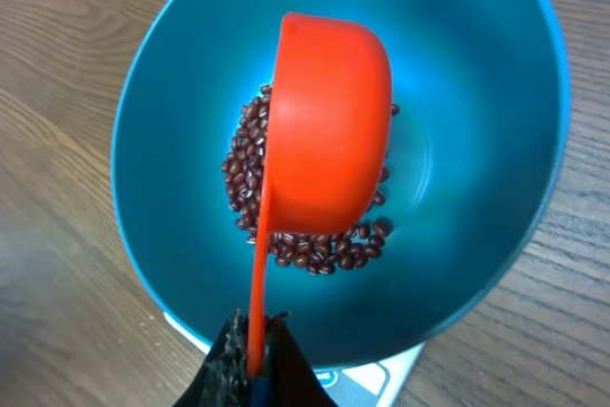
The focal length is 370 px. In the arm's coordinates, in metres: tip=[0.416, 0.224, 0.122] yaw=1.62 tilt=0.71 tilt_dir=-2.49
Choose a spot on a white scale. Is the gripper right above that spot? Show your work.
White scale: pixel (366, 384)
Spot straight below the gripper: (332, 306)
Gap right in the picture ~ 0.005 m
Gap up in the picture ~ -0.042 m
Picture right, in the arm's axes = (cos(yaw), sin(yaw)) = (cos(1.62), sin(1.62)) = (-0.049, 0.999)
Picture up, in the arm's axes = (-sin(yaw), cos(yaw)) = (-0.999, -0.049)
Move = gap right * picture right + gap up * picture up = 0.005 * (-0.049, 0.999) + (-0.042) * (-0.999, -0.049) = (0.042, 0.007) m
Goal = tip + move = (0.416, 0.224) + (0.042, 0.007) = (0.458, 0.231) m
Distance to move = sqrt(0.042**2 + 0.007**2) = 0.043 m
Lined up (within 0.02 m)? 0.043 >= 0.02, so no
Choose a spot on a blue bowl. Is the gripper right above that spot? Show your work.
Blue bowl: pixel (475, 50)
Spot straight below the gripper: (332, 306)
Gap right in the picture ~ 0.058 m
Gap up in the picture ~ 0.096 m
Picture right, in the arm's axes = (cos(yaw), sin(yaw)) = (cos(1.62), sin(1.62)) = (-0.049, 0.999)
Picture up, in the arm's axes = (-sin(yaw), cos(yaw)) = (-0.999, -0.049)
Move = gap right * picture right + gap up * picture up = 0.058 * (-0.049, 0.999) + 0.096 * (-0.999, -0.049) = (-0.099, 0.053) m
Goal = tip + move = (0.416, 0.224) + (-0.099, 0.053) = (0.317, 0.277) m
Distance to move = sqrt((-0.099)**2 + 0.053**2) = 0.112 m
Lined up (within 0.02 m)? 0.112 >= 0.02, so no
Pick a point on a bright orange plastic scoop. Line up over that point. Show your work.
Bright orange plastic scoop: pixel (329, 123)
Spot straight below the gripper: (332, 306)
Gap right in the picture ~ 0.020 m
Gap up in the picture ~ 0.054 m
Picture right, in the arm's axes = (cos(yaw), sin(yaw)) = (cos(1.62), sin(1.62)) = (-0.049, 0.999)
Picture up, in the arm's axes = (-sin(yaw), cos(yaw)) = (-0.999, -0.049)
Move = gap right * picture right + gap up * picture up = 0.020 * (-0.049, 0.999) + 0.054 * (-0.999, -0.049) = (-0.055, 0.017) m
Goal = tip + move = (0.416, 0.224) + (-0.055, 0.017) = (0.361, 0.241) m
Distance to move = sqrt((-0.055)**2 + 0.017**2) = 0.058 m
Already lined up (within 0.02 m)? 0.058 >= 0.02, so no
